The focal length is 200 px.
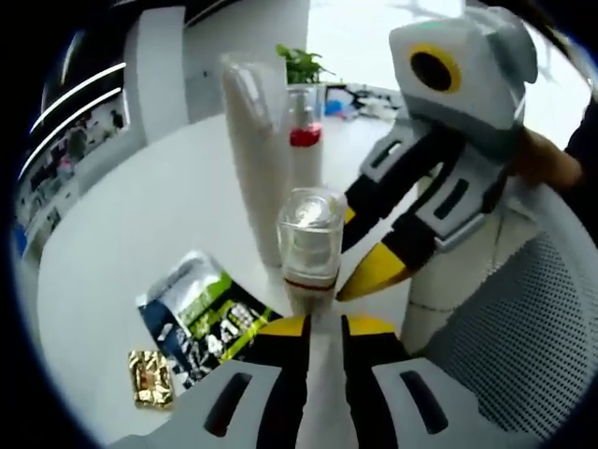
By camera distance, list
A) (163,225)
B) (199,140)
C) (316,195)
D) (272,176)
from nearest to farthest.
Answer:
(316,195) → (272,176) → (163,225) → (199,140)

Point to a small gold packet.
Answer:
[149,377]

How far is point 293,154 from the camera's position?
0.14 meters

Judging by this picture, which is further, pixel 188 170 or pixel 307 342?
pixel 188 170

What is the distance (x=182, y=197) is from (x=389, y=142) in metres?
0.34

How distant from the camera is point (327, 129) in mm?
595

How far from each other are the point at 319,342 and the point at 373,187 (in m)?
0.13

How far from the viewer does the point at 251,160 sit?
0.318 ft

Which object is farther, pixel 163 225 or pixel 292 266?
pixel 163 225

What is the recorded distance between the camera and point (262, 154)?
3.90 inches

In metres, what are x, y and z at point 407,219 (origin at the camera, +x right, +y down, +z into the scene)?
(0.046, -0.006, 0.096)

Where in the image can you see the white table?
(140, 215)

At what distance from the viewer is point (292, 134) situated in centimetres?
13.4

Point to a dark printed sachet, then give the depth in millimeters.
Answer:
(201, 318), 149 millimeters

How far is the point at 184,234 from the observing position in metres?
0.23

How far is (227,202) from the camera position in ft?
0.93

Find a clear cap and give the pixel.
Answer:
[309,246]

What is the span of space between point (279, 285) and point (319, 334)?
6.1cm

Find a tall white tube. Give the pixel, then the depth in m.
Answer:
[254, 150], 0.094 m

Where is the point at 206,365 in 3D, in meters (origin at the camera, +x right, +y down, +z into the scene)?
(-0.095, 0.113, 0.119)

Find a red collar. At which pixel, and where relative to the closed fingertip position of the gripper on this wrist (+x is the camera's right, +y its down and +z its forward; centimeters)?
(305, 131), offset (-0.8, -12.4, 1.1)

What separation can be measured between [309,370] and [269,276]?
10.1 centimetres

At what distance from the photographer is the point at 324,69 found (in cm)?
74.6
